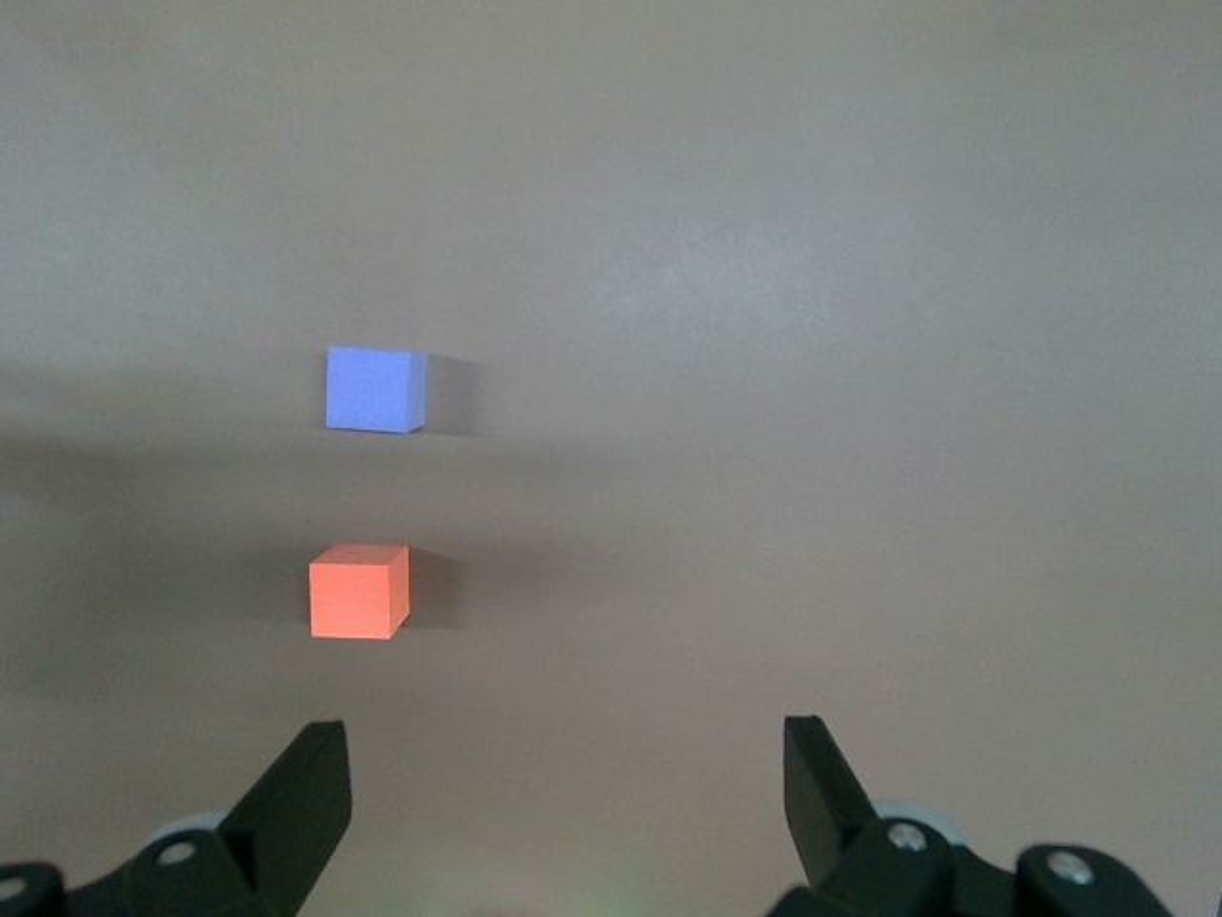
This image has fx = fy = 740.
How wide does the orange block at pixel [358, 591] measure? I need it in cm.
7.9 centimetres
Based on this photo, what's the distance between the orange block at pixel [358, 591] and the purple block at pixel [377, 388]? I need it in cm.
15.8 centimetres
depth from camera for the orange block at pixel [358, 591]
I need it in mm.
572 millimetres
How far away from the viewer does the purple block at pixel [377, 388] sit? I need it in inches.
21.5 inches
